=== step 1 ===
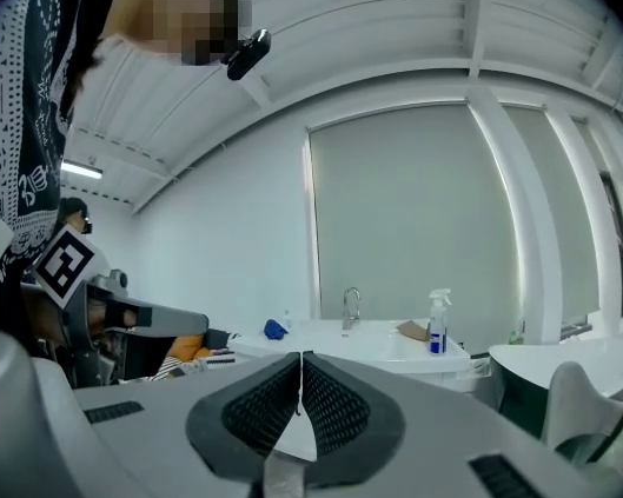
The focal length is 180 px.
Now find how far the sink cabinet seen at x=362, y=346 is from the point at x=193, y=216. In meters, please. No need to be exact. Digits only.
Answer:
2.2
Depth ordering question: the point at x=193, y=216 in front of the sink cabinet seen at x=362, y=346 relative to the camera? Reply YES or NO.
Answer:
NO
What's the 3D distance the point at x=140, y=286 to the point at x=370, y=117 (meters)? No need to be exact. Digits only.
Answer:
4.2
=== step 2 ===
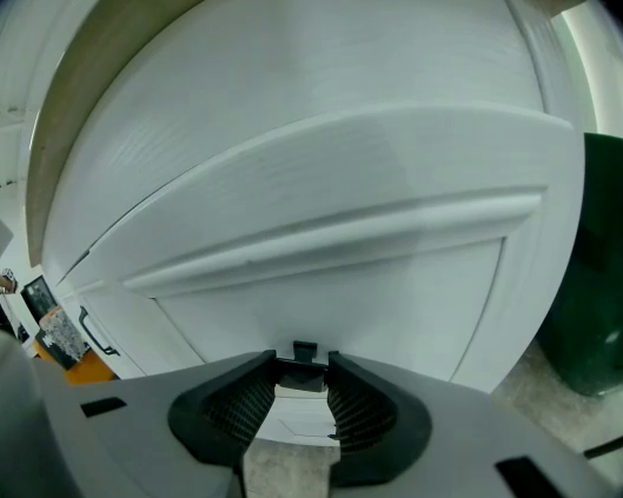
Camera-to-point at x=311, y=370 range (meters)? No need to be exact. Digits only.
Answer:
0.1
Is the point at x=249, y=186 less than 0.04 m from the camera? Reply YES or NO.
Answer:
NO
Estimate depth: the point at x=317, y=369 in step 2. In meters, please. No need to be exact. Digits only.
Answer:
0.1
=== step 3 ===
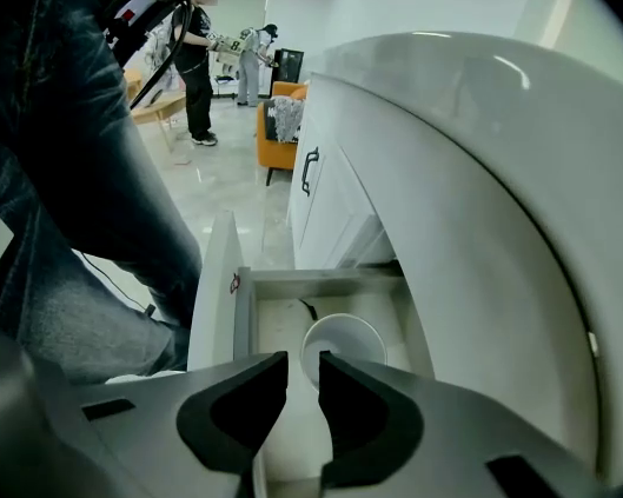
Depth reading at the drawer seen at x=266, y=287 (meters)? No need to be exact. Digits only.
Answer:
0.2
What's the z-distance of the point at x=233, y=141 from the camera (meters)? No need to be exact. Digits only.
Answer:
1.6
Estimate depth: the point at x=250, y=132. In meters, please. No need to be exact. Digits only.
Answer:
1.8
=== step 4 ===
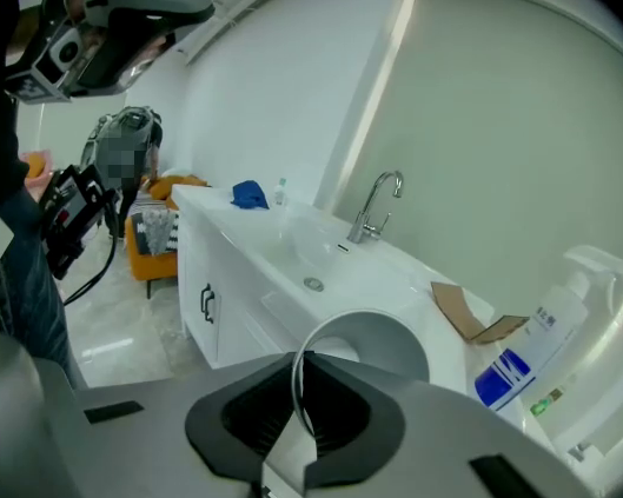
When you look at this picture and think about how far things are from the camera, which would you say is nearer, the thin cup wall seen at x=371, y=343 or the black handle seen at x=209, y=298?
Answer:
thin cup wall
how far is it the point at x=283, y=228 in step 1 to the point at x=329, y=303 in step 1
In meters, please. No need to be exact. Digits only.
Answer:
0.7
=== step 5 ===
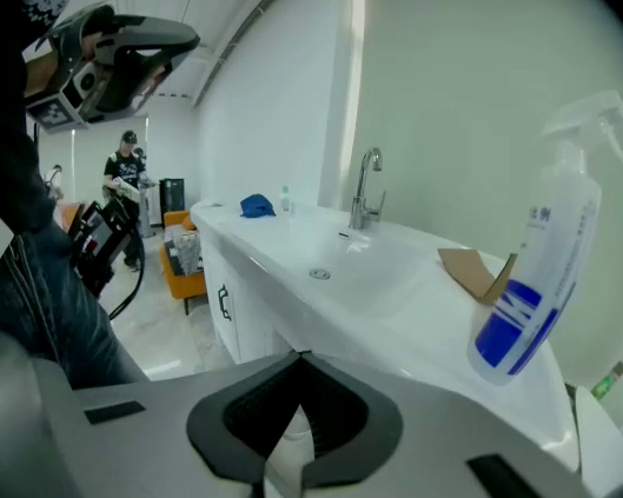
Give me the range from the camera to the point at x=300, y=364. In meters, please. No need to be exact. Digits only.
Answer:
0.1
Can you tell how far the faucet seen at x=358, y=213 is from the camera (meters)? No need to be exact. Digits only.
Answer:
0.6
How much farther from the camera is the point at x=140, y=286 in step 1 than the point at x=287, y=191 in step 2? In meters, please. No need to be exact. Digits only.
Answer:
2.3
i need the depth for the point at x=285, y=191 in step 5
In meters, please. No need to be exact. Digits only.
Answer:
0.8
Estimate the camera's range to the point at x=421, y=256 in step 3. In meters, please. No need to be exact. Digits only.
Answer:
0.1
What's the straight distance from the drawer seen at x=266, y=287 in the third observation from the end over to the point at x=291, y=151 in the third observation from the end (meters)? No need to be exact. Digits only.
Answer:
1.1
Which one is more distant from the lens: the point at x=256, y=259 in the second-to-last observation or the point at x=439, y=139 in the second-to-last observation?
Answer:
point at x=439, y=139 in the second-to-last observation
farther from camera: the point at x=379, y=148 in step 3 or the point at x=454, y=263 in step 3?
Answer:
point at x=379, y=148 in step 3
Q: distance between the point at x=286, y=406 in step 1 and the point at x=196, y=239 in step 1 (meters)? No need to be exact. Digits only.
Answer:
2.2
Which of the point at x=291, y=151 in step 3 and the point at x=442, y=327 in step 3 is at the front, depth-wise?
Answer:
point at x=442, y=327 in step 3
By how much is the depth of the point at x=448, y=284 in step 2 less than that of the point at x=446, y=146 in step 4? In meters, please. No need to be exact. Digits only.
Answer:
0.5
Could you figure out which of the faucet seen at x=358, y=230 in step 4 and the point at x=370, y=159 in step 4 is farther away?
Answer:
point at x=370, y=159 in step 4
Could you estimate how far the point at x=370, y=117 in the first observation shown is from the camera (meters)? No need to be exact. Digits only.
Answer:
1.5
